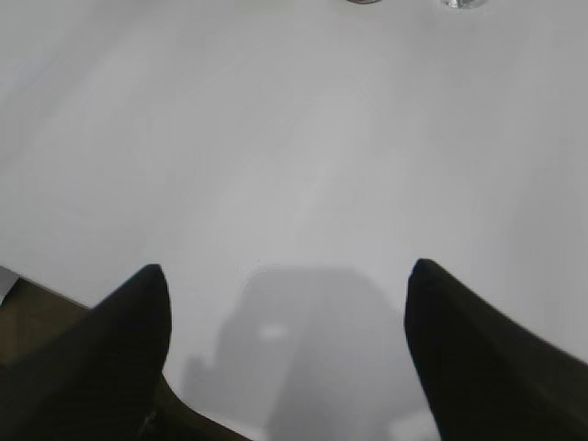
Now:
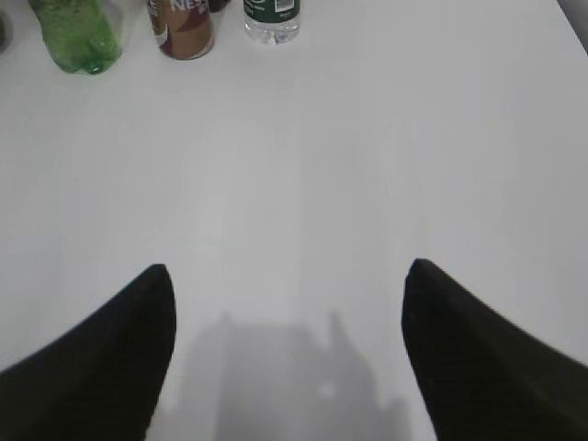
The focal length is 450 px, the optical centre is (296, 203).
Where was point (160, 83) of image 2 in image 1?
[323, 22]
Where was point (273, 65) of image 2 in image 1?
[447, 32]
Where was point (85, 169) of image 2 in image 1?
[230, 94]
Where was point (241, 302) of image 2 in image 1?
[341, 276]
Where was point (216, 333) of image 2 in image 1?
[309, 298]
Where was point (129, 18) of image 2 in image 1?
out of view
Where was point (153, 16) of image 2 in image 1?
out of view
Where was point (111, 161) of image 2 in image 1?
[255, 92]
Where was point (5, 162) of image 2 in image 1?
[161, 65]
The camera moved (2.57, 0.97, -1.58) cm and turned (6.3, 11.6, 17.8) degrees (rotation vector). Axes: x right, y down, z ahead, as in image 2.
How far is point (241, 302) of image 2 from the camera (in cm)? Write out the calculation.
Match in image 1: (341, 276)
Lens distortion: small
With the camera's turn undone = (341, 276) rotated by (-6.3, -11.6, -17.8) degrees = (279, 323)
Shift in x = 279 − 241 = 38 px
Pixels from centre = 279 − 296 = -17 px
Depth = (focal length × move right − pixels from centre × move ahead) ÷ shift = (450 × 2.57 − (-17) × (-1.58)) ÷ 38 = (1156.5 − 26.86) ÷ 38 = 1129.64 ÷ 38 = 29.7 cm
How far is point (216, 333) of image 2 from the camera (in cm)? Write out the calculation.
Match in image 1: (309, 298)
Lens distortion: small
With the camera's turn undone = (309, 298) rotated by (-6.3, -11.6, -17.8) degrees = (255, 357)
Shift in x = 255 − 216 = 39 px
Pixels from centre = 255 − 296 = -41 px
Depth = (focal length × move right − pixels from centre × move ahead) ÷ shift = (450 × 2.57 − (-41) × (-1.58)) ÷ 39 = (1156.5 − 64.78) ÷ 39 = 1091.72 ÷ 39 = 28.0 cm
